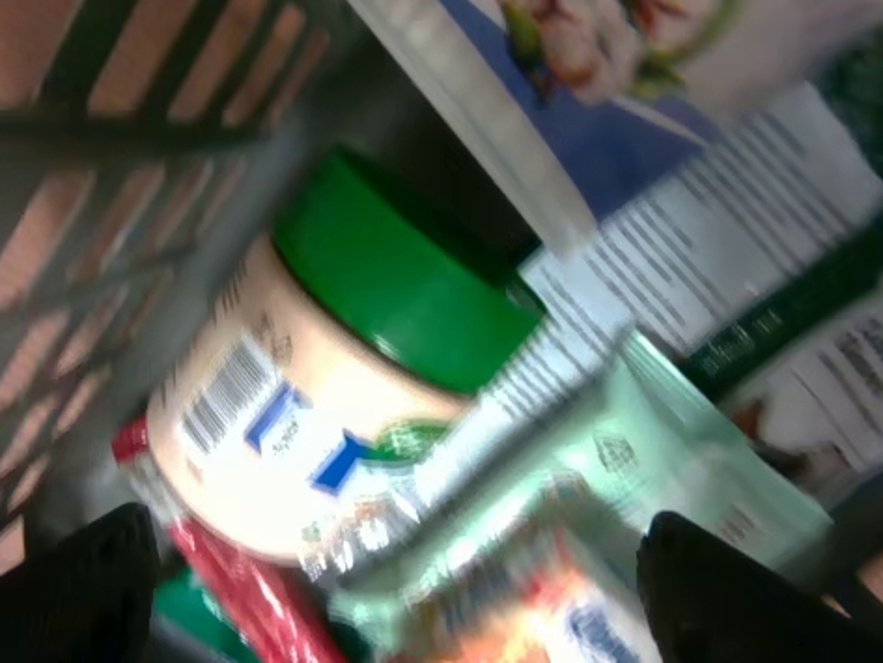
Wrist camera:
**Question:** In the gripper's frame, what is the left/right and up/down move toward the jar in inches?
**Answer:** left by 0.1 inches, up by 0.9 inches

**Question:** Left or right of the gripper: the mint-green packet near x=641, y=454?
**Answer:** right

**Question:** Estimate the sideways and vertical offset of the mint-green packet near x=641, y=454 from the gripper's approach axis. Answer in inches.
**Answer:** right by 2.8 inches, down by 1.4 inches

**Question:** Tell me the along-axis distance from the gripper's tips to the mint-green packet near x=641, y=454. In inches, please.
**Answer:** 2.6 inches

